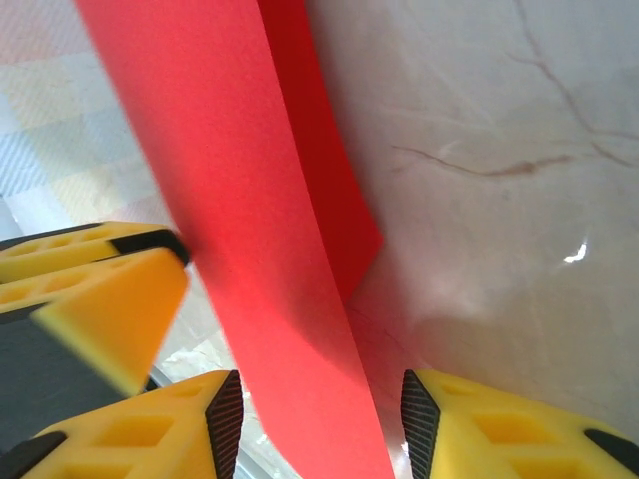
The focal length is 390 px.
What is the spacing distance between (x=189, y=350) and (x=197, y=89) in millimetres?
187

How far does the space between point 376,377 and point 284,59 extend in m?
0.090

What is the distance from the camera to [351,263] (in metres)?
0.093

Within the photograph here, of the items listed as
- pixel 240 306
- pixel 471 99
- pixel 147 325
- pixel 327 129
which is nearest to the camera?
pixel 471 99

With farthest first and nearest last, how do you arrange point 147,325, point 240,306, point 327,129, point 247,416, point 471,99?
point 247,416
point 240,306
point 147,325
point 327,129
point 471,99

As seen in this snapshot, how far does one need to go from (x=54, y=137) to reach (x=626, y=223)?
0.275 meters

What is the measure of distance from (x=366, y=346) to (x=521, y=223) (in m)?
0.061

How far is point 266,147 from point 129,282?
5.5cm

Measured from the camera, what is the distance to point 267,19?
7.4 cm

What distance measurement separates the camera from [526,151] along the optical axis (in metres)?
0.061

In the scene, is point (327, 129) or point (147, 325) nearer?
point (327, 129)

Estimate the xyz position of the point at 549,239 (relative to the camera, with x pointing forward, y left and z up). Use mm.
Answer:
(64, -38, 0)

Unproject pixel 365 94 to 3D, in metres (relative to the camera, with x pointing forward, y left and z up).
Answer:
(0.075, -0.009, 0.028)

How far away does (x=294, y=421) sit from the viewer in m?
0.159

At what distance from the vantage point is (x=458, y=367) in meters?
0.092

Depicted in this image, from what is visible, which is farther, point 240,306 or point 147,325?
point 240,306

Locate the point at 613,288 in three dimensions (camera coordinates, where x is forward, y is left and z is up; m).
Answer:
(0.061, -0.046, -0.008)

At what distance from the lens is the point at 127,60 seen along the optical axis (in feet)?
0.402

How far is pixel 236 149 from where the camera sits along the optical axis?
3.90 inches

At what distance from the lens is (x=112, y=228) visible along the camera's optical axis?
0.145 meters

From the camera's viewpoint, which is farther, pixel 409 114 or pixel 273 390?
pixel 273 390

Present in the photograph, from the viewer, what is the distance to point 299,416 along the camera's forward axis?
15.3 cm

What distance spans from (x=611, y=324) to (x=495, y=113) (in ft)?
0.129
